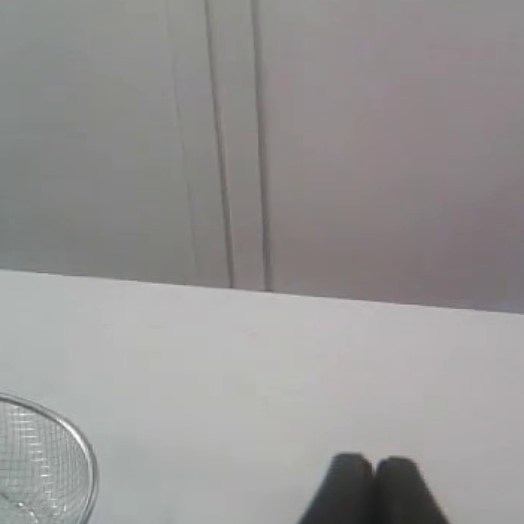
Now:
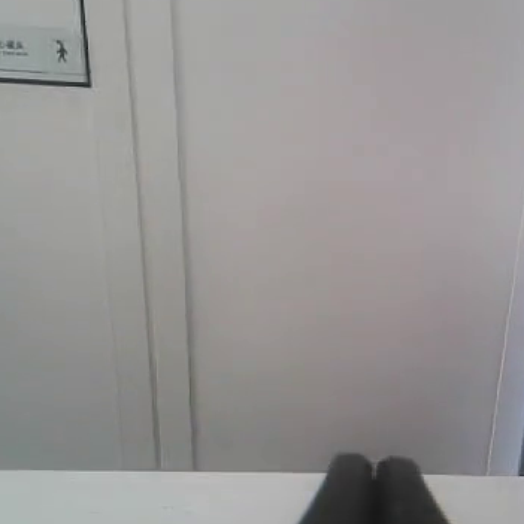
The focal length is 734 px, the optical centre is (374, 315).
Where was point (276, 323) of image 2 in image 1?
[350, 129]
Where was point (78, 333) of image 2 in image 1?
[136, 130]
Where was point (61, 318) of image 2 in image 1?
[118, 112]
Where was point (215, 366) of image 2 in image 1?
[283, 174]
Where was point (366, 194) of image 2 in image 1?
out of view
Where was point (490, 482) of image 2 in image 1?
out of view
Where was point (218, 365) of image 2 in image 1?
[286, 173]
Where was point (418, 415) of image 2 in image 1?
[501, 240]
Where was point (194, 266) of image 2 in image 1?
[259, 58]
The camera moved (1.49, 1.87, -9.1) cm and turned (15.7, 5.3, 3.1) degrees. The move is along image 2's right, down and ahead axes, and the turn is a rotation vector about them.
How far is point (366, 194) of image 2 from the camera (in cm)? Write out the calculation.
In image 1: out of view, so can't triangulate
Depth by eye ≈ 97.2 cm
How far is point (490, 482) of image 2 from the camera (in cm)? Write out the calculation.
In image 1: out of view, so can't triangulate
Depth by eye ≈ 85.3 cm
